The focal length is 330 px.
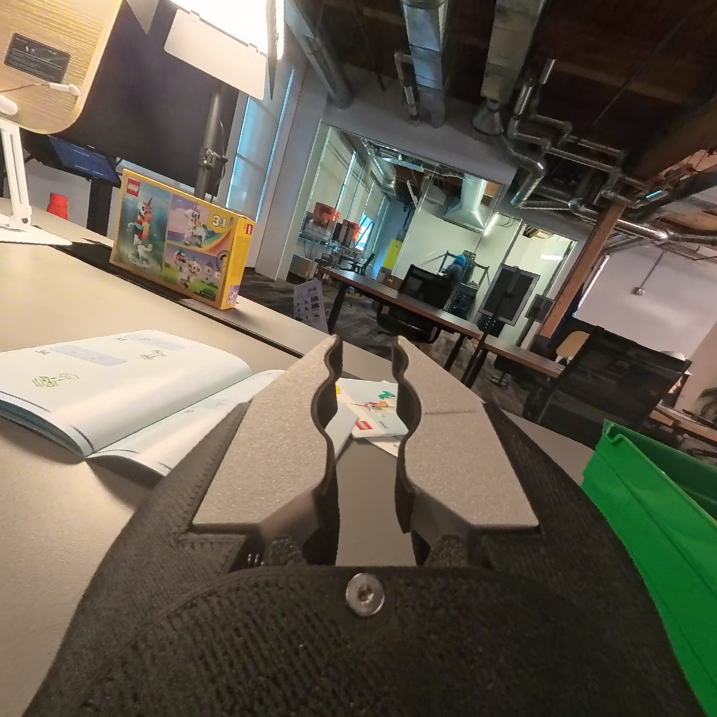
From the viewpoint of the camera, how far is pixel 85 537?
147 mm

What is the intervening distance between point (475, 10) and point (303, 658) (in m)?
4.624

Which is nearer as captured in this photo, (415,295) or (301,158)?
(415,295)

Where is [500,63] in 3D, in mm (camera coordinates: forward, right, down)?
(2951, 1269, -2610)

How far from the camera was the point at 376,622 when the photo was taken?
0.046m

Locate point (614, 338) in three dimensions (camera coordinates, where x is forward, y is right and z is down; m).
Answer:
(1.572, 1.266, -0.093)

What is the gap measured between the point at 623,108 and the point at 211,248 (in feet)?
16.783

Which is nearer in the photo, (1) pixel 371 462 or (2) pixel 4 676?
(2) pixel 4 676

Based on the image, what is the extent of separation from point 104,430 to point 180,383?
0.073 meters

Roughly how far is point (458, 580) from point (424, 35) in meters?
3.999

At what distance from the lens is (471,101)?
4345mm

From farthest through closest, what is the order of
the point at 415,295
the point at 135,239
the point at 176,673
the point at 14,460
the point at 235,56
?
1. the point at 415,295
2. the point at 235,56
3. the point at 135,239
4. the point at 14,460
5. the point at 176,673

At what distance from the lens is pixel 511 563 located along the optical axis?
55 mm

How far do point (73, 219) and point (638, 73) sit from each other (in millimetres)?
4847

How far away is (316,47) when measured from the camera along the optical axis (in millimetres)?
3692

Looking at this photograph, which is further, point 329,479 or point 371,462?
point 371,462

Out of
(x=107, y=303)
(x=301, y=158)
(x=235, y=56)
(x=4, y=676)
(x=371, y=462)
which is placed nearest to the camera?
(x=4, y=676)

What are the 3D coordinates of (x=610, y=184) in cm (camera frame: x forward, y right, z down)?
(385.3, 300.4, -205.6)

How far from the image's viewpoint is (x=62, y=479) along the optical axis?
169 mm

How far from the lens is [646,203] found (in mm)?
3668

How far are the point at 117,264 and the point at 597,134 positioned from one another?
541.8cm

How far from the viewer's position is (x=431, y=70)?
331.5 centimetres

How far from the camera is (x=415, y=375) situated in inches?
4.19
